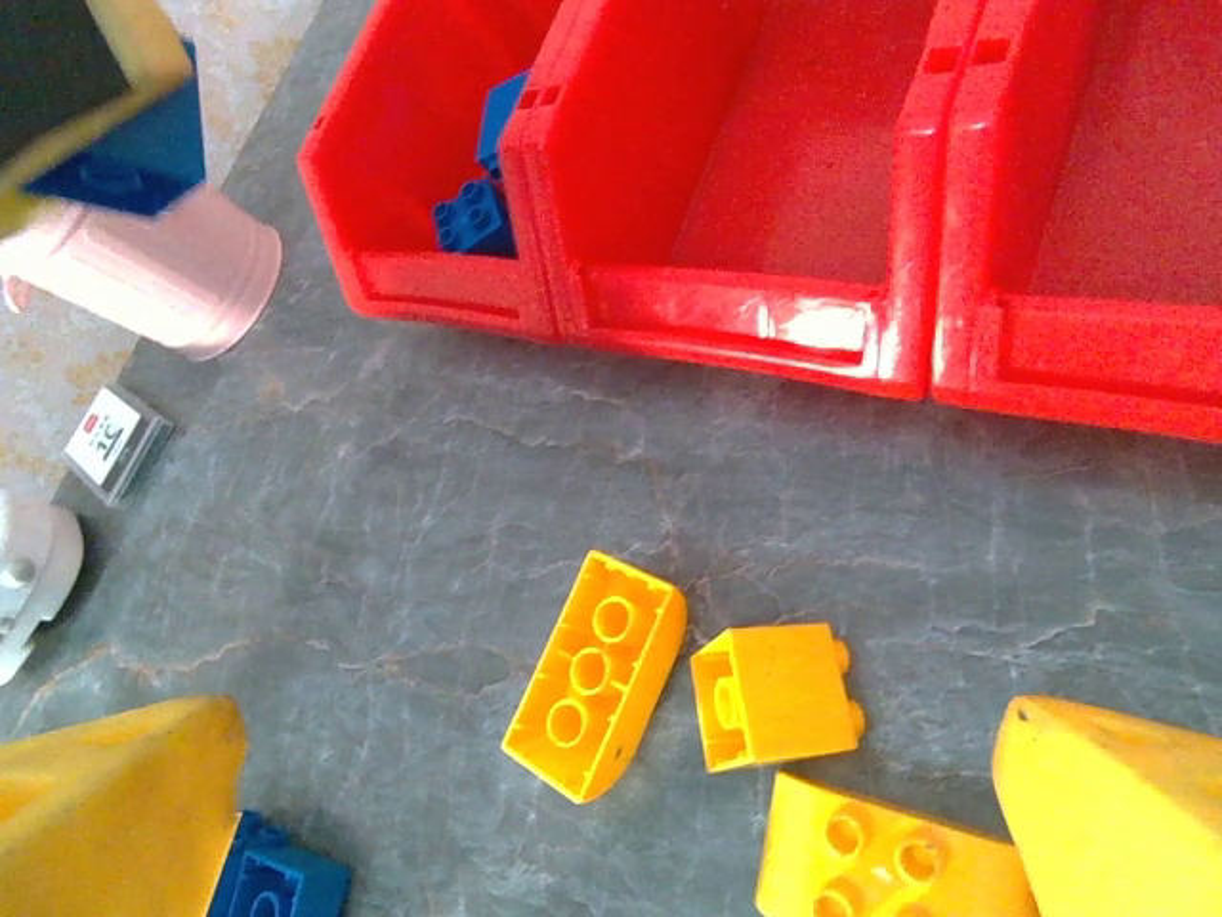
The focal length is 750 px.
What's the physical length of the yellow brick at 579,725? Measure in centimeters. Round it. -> Approximately 6 centimeters.
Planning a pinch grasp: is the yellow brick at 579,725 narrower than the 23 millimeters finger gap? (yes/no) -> No
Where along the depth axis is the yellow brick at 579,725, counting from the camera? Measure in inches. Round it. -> About 9 inches from the camera.
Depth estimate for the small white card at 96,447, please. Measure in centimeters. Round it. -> Looks like 43 centimeters.
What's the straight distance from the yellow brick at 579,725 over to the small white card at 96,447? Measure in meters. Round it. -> Somewhere around 0.38 meters.
